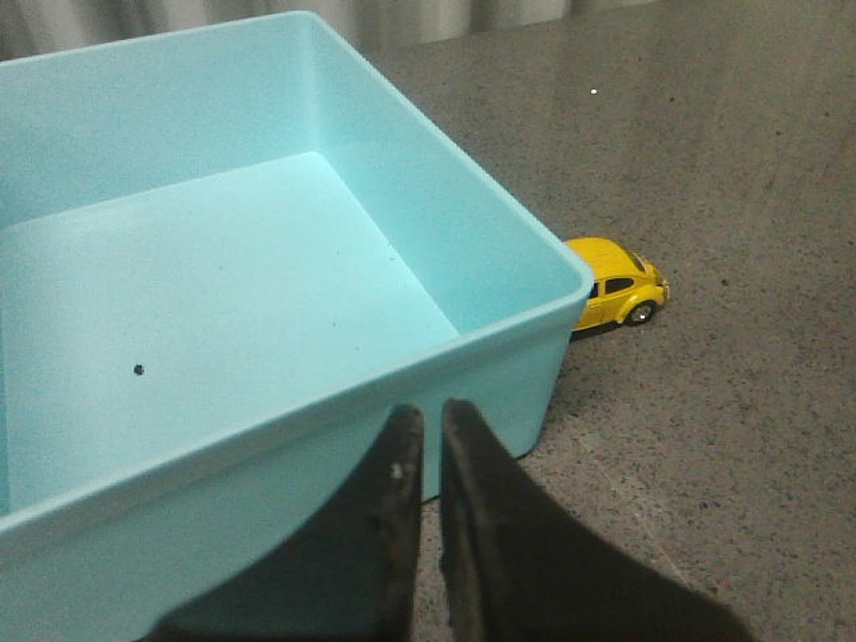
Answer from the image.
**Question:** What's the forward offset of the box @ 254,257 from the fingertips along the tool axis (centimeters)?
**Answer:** 28.9 cm

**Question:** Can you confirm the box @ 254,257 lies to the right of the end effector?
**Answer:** Nope

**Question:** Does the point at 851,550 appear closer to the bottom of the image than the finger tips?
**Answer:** Yep

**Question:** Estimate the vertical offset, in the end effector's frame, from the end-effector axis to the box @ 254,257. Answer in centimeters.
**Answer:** 4.8 cm down

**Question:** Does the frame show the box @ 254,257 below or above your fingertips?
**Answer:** Above

